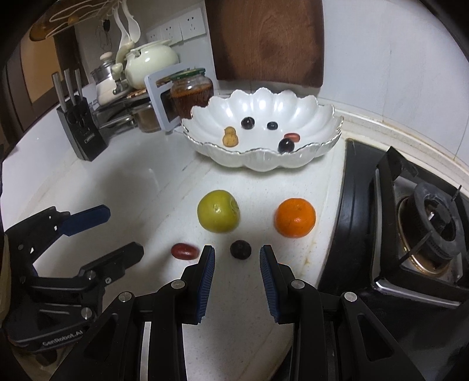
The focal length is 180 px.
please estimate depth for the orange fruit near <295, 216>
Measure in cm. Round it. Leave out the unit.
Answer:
18
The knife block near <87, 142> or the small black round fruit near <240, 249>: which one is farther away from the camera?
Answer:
knife block
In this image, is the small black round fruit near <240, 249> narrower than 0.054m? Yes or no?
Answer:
Yes
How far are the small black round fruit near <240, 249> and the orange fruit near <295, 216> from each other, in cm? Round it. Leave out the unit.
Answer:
7
